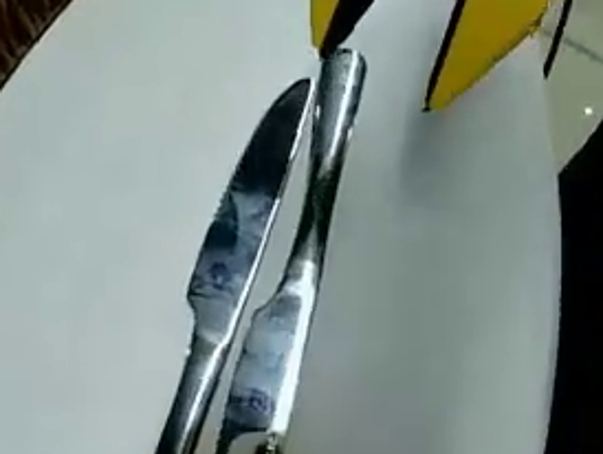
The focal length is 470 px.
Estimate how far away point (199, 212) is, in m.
0.154
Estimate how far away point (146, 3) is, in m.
0.202
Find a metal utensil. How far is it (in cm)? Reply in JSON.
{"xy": [229, 254], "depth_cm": 14.8}
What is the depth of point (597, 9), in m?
1.529
